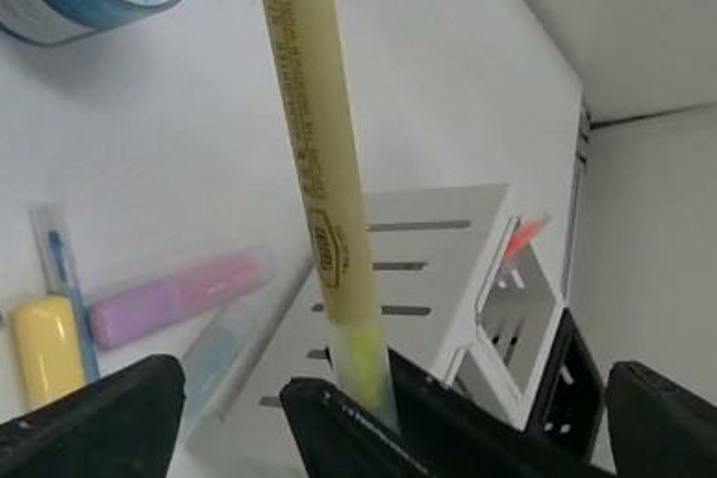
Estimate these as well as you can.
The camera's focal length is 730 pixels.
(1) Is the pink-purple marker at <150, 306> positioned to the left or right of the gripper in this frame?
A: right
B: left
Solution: B: left
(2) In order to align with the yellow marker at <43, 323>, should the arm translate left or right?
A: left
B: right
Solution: A: left
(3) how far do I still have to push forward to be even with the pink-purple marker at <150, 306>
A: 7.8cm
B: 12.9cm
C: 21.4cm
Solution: B: 12.9cm
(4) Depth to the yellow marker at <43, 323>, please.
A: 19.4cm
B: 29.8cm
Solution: B: 29.8cm
